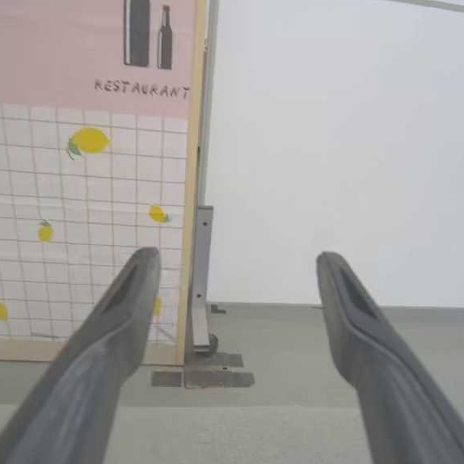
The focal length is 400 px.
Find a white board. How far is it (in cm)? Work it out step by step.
Location: (423, 125)
Endpoints: (406, 304), (443, 10)
Size in pixels = √((443 − 406)² + (304 − 10)²) = 296 px
Actual size ≈ 77.1 cm
Depth = focal length × actual size ÷ size in pixels = 400 × 77.1 ÷ 296 = 104.2 cm
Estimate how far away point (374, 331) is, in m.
0.079
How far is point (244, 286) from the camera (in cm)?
111.3
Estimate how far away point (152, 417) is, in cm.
43.6
